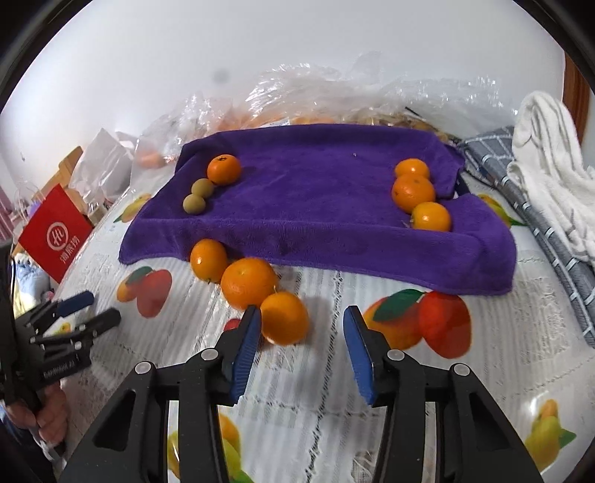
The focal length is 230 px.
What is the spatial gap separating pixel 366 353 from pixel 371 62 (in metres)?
0.35

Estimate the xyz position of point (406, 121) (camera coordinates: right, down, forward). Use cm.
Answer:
(15.6, -19.7, 27.6)

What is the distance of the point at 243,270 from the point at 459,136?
393 millimetres

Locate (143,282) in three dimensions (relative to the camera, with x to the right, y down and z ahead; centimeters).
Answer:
(-16.0, 3.0, 19.0)

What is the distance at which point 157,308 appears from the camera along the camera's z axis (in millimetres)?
169

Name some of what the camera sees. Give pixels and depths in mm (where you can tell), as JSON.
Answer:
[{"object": "red paper bag", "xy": [56, 232]}, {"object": "grey checked cloth", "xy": [528, 208]}, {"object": "purple towel", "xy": [316, 208], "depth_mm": 214}, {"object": "fruit-printed lace tablecloth", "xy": [327, 401]}]

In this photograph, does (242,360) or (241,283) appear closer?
(242,360)

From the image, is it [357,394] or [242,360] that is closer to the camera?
[242,360]

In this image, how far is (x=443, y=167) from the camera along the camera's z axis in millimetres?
202

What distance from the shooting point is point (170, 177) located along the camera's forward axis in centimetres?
32.3

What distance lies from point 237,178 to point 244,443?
0.863 feet

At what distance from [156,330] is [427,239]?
21.7 centimetres

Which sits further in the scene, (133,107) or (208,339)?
(133,107)

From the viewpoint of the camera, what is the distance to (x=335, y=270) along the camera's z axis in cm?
17.1

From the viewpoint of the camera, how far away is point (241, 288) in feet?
0.47

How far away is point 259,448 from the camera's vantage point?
96 millimetres

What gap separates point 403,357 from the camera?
0.229ft

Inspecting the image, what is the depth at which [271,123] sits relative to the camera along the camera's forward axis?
31.8 cm
